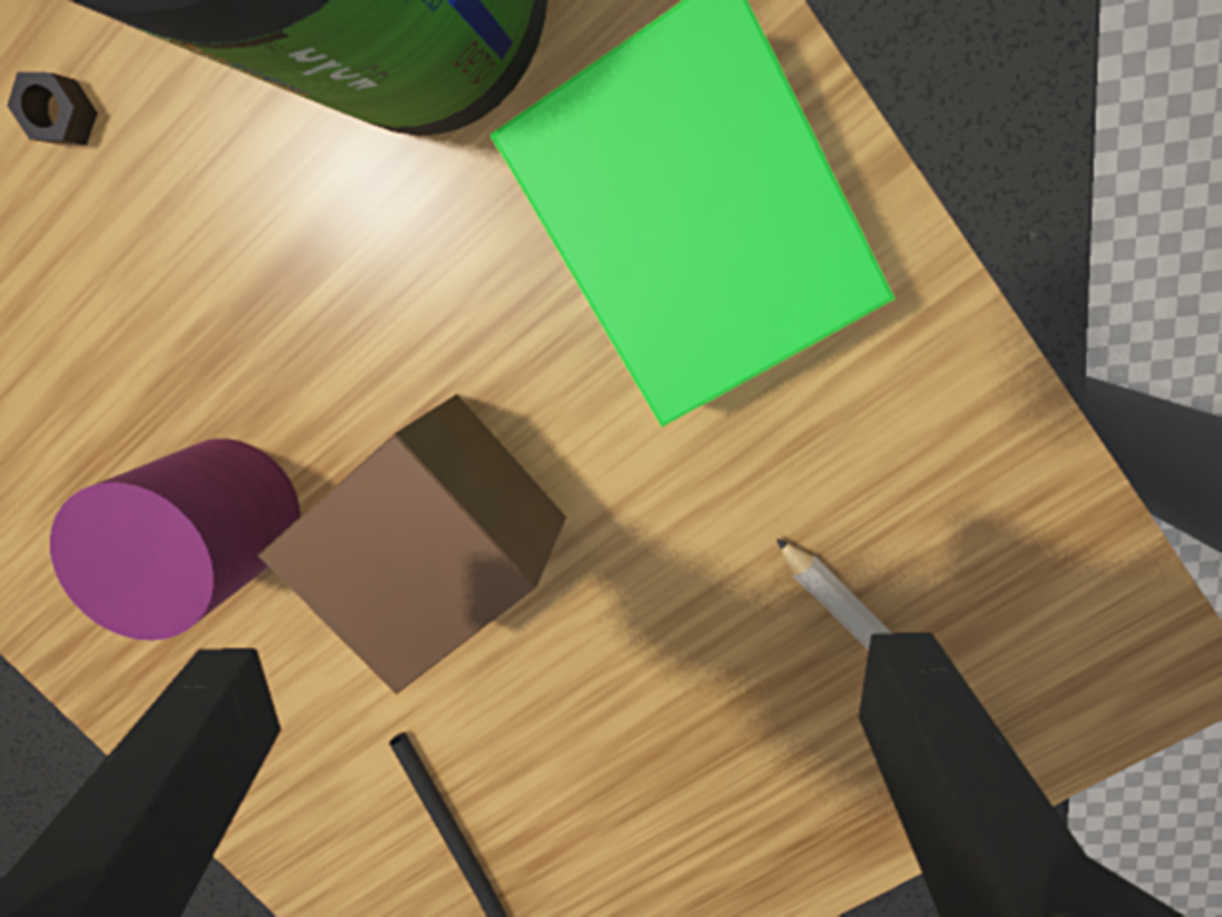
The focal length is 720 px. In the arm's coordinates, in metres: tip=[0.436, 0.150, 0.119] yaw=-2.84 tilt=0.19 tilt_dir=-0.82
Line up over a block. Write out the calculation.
Block: at (421, 543)
Where the gripper would land: (617, 487)
Offset right in the picture ~ -0.041 m
Offset up in the picture ~ 0.002 m
Picture right, in the arm's axes = (cos(yaw), sin(yaw)) = (cos(-2.84), sin(-2.84)) = (-0.955, -0.297)
Picture up, in the arm's axes = (-sin(yaw), cos(yaw)) = (0.297, -0.955)
Move = offset right * picture right + offset up * picture up = -0.041 * (-0.955, -0.297) + 0.002 * (0.297, -0.955) = (0.040, 0.010) m
New position = tip + move = (0.436, 0.150) + (0.040, 0.010) = (0.476, 0.160) m
Length of the move = sqrt(0.040**2 + 0.010**2) = 0.041 m
Lined up before moving (within 0.02 m)? 0.041 >= 0.02, so no
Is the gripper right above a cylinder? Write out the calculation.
Cylinder: at (170, 537)
Where the gripper would land: (617, 487)
Offset right in the picture ~ -0.106 m
Offset up in the picture ~ 0.002 m
Picture right, in the arm's axes = (cos(yaw), sin(yaw)) = (cos(-2.84), sin(-2.84)) = (-0.955, -0.297)
Picture up, in the arm's axes = (-sin(yaw), cos(yaw)) = (0.297, -0.955)
Move = offset right * picture right + offset up * picture up = -0.106 * (-0.955, -0.297) + 0.002 * (0.297, -0.955) = (0.102, 0.030) m
New position = tip + move = (0.436, 0.150) + (0.102, 0.030) = (0.538, 0.180) m
Length of the move = sqrt(0.102**2 + 0.030**2) = 0.106 m
Lined up (within 0.02 m)? 0.106 >= 0.02, so no
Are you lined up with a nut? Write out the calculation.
Nut: at (37, 115)
Where the gripper would land: (617, 487)
Offset right in the picture ~ -0.151 m
Offset up in the picture ~ 0.104 m
Picture right, in the arm's axes = (cos(yaw), sin(yaw)) = (cos(-2.84), sin(-2.84)) = (-0.955, -0.297)
Picture up, in the arm's axes = (-sin(yaw), cos(yaw)) = (0.297, -0.955)
Move = offset right * picture right + offset up * picture up = -0.151 * (-0.955, -0.297) + 0.104 * (0.297, -0.955) = (0.175, -0.054) m
New position = tip + move = (0.436, 0.150) + (0.175, -0.054) = (0.611, 0.096) m
Length of the move = sqrt(0.175**2 + (-0.054)**2) = 0.183 m
Lined up (within 0.02 m)? 0.183 >= 0.02, so no
